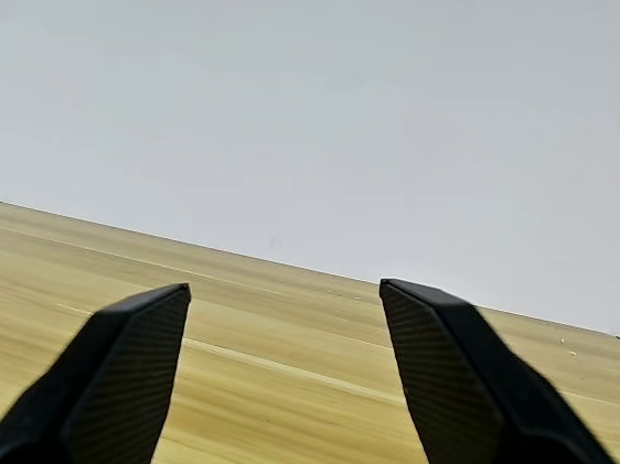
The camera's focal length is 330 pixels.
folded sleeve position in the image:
not in frame
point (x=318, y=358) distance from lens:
33.6cm
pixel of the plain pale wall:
(x=298, y=76)
